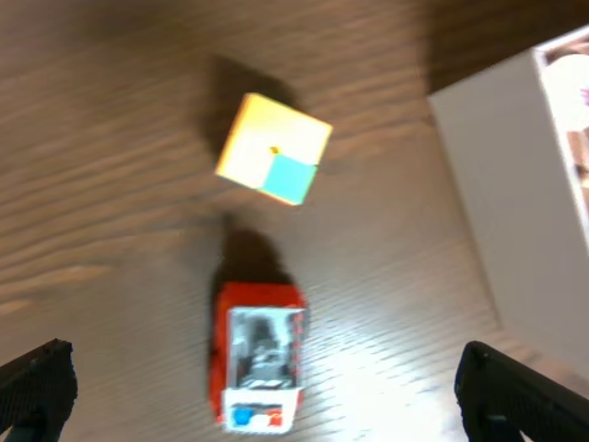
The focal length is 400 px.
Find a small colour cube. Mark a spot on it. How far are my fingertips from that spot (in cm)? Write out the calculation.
Where the fingertips would meet: pixel (255, 363), depth ≈ 9.5 cm
Small colour cube: pixel (277, 140), depth ≈ 22.4 cm
Forward = object depth - fingertip depth = 22.4 - 9.5 = 12.9 cm
Right of the fingertips ≈ 1.1 cm
Down from the fingertips ≈ -7.9 cm
Distance = √(forward² + right² + down²) = √(12.9² + 1.1² + (-7.9)²) = 15.2 cm
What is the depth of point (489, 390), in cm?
8.5
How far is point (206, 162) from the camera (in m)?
0.273
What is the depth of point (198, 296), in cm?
28.2
